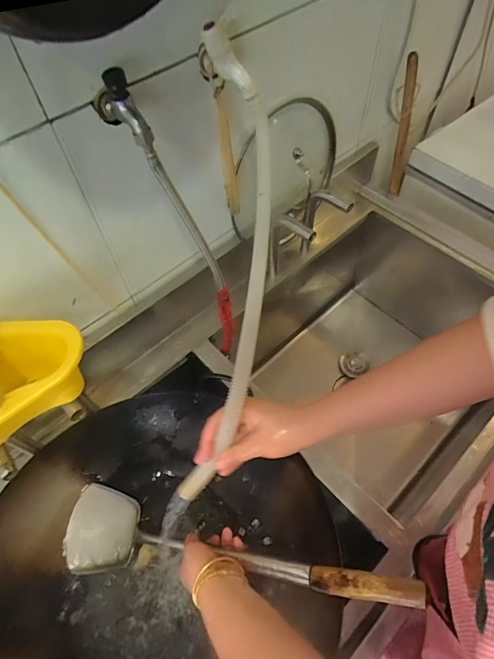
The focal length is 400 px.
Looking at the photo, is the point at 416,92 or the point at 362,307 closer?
the point at 416,92

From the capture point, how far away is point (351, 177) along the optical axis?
85.7 cm

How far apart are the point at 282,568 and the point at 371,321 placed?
741 mm

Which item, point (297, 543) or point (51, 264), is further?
point (297, 543)

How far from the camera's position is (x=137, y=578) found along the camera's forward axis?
0.609 meters

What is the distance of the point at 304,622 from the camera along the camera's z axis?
0.498 meters

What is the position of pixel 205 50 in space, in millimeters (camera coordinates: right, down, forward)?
(-43, -290, 413)

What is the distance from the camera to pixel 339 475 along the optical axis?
24.42 inches

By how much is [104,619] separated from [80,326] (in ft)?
1.408

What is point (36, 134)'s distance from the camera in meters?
0.391

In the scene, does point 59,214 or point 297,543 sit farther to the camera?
point 297,543

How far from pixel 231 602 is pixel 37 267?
0.451 metres

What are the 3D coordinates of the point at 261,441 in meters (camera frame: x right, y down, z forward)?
(0.016, 0.123, 0.438)

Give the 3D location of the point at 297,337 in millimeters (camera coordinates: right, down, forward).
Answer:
(137, 21, 1071)

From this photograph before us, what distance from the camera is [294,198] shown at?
68.5cm

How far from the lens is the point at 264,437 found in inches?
17.24

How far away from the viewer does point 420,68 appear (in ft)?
2.201

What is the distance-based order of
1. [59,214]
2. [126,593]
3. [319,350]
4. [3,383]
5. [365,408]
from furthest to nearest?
[319,350]
[126,593]
[3,383]
[59,214]
[365,408]

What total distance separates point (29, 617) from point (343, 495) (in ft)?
1.593

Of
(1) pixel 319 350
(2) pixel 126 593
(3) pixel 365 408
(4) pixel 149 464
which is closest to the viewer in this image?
(3) pixel 365 408

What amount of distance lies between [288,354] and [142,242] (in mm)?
582

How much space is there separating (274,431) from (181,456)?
1.051 feet

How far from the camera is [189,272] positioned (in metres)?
0.679
